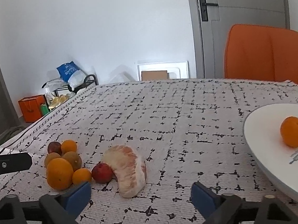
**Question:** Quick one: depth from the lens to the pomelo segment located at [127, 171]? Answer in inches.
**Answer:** 8.6 in.

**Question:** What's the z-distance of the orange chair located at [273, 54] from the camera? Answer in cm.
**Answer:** 60.5 cm.

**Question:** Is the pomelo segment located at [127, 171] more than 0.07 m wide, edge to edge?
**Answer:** Nope.

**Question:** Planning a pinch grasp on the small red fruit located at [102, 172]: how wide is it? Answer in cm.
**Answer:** 2.6 cm.

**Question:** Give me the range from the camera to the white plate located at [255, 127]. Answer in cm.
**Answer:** 22.1 cm.

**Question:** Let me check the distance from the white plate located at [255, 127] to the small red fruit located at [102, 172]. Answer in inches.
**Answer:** 7.9 in.

